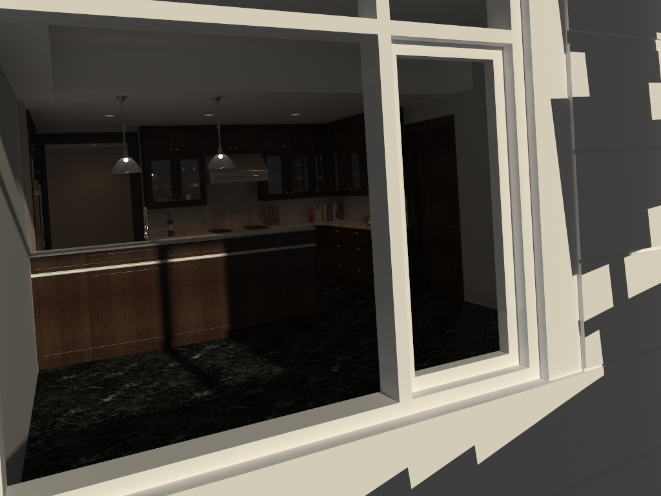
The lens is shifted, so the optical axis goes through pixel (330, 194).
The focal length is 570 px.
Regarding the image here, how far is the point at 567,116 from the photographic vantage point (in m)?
2.77

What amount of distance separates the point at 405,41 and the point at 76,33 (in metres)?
3.55

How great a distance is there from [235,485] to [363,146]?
6.91 meters

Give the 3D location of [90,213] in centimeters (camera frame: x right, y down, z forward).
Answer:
(-495, 40, 1175)

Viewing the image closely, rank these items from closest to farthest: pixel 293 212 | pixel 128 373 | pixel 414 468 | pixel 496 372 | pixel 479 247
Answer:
pixel 414 468 → pixel 496 372 → pixel 128 373 → pixel 479 247 → pixel 293 212

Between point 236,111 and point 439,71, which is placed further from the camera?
point 236,111

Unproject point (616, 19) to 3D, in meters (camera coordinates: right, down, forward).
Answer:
(1.46, -0.89, 2.91)

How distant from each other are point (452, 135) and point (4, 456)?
6.06 metres

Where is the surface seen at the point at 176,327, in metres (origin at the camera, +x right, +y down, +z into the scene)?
(-1.56, 1.36, 5.78)

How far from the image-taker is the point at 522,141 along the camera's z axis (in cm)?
271

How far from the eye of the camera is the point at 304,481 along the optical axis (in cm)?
211

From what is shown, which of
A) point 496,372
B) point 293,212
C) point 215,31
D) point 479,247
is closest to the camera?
point 215,31

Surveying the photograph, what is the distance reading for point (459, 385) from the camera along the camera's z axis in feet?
8.33

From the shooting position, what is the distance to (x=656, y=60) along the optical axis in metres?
3.06

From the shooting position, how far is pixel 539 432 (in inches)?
104

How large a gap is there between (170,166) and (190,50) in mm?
3280

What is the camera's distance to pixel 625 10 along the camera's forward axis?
9.65 feet

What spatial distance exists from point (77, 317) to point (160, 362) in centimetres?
90

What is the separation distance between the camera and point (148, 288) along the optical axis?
223 inches

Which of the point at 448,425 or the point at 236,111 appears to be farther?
the point at 236,111

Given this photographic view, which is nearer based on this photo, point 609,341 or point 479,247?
point 609,341

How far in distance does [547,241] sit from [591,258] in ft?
1.00

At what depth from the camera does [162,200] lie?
28.4 ft
